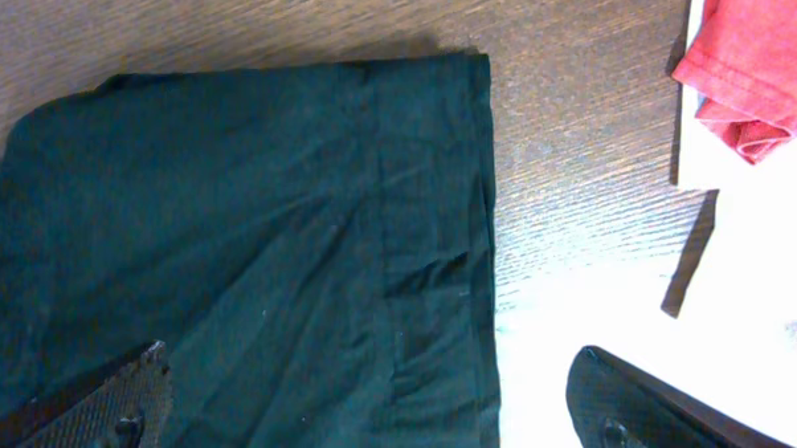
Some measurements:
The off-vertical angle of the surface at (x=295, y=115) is 88 degrees.
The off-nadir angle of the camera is 10 degrees.
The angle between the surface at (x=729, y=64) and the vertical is 75 degrees.
